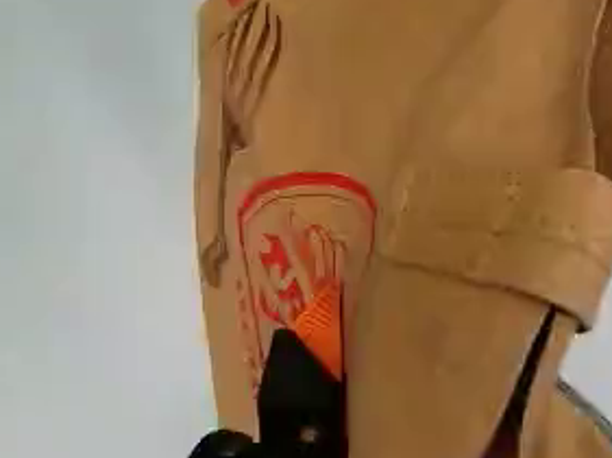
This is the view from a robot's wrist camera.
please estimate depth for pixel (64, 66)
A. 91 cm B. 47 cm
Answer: A
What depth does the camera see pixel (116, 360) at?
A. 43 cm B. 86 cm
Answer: B
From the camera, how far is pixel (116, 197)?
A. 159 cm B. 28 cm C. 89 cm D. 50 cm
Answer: C
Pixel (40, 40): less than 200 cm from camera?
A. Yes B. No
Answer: A
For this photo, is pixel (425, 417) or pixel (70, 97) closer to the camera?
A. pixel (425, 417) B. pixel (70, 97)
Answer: A
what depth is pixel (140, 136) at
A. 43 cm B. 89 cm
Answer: B
